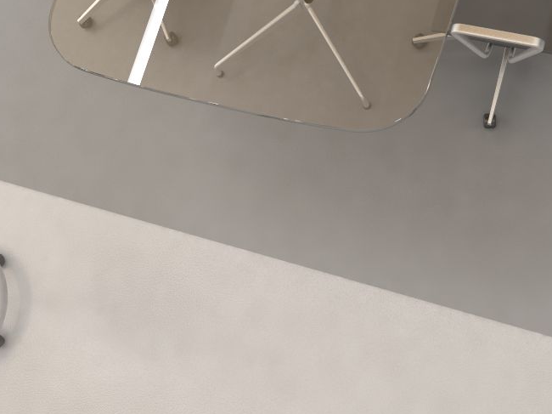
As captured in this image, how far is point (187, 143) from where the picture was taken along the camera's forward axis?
10.3 feet

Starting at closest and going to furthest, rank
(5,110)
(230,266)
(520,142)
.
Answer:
(520,142) → (230,266) → (5,110)

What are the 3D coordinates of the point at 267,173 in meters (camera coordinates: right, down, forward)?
(-0.03, -0.13, 3.02)

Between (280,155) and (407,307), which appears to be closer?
(407,307)

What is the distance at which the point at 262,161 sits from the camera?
3.04 m

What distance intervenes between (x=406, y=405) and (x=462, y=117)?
109 cm

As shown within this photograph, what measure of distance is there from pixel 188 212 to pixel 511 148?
130 centimetres

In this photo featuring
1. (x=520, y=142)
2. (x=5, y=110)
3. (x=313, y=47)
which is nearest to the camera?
(x=313, y=47)

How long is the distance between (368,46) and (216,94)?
19.4 inches

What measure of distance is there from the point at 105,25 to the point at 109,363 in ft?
4.40

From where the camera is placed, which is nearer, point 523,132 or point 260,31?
point 260,31

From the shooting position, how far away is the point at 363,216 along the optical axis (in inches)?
113

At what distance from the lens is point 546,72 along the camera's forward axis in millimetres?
2786

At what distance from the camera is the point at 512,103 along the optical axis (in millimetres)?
2801

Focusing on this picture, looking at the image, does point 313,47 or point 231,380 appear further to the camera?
point 231,380

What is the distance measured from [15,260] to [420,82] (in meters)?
1.97

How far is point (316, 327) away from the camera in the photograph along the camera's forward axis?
9.37ft

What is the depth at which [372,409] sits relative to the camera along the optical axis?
274cm

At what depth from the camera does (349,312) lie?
9.29ft

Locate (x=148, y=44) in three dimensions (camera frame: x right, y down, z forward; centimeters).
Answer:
(-41, -53, 245)

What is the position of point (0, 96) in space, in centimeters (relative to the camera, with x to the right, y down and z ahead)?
(-124, -50, 344)

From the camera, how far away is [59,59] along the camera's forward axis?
3.40 metres

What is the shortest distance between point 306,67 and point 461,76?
0.87 m
